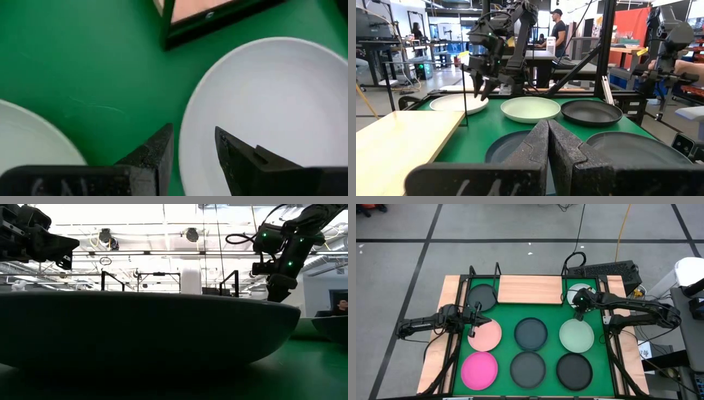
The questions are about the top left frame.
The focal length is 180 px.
Operator: What depth does the camera see the white plate @ (261, 103) at? Tell me briefly.
Robot: Maybe 17.3 cm.
Operator: Please tell me whether the spot at pixel (51, 155) or the spot at pixel (307, 141) is farther from the camera. Answer in a sentence.
Robot: The spot at pixel (307, 141) is the more distant one.
Operator: From the camera's point of view, is the spot at pixel (292, 78) or the spot at pixel (11, 98) farther away? Answer in a sentence.
Robot: The spot at pixel (292, 78) is farther.
Operator: So how far away from us is the spot at pixel (128, 86) in this picture? Answer in a sentence.
Robot: The camera is 16.0 cm from the spot at pixel (128, 86).
